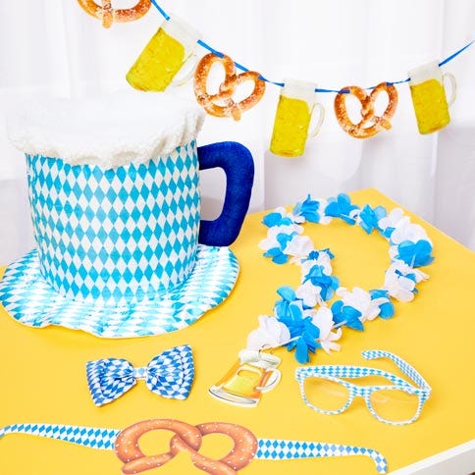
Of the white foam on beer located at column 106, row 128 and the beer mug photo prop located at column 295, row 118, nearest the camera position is the white foam on beer.
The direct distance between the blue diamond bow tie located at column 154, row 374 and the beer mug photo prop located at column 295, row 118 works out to 2 ft.
